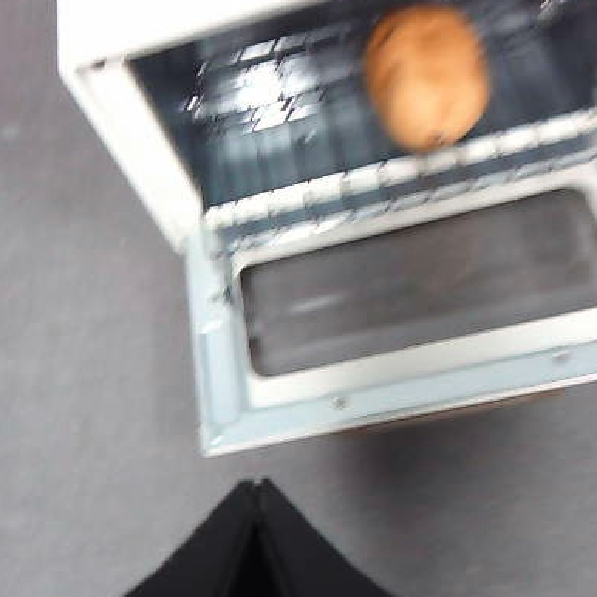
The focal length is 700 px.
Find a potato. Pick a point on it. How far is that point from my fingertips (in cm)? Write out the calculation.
Where the fingertips would meet: at (259, 530), depth: about 12.3 cm
Potato: at (426, 78), depth: about 38.0 cm
Forward = object depth - fingertip depth = 38.0 - 12.3 = 25.7 cm
Right of the fingertips: about 9.2 cm
Down from the fingertips: about -18.2 cm
Distance = sqrt(forward^2 + right^2 + down^2) = sqrt(25.7^2 + 9.2^2 + (-18.2)^2) = 32.8 cm
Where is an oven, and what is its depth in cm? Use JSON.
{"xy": [375, 282], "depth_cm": 48.1}
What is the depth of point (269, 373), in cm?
47.2
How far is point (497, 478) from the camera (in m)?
0.407
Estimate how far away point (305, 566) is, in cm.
9.5
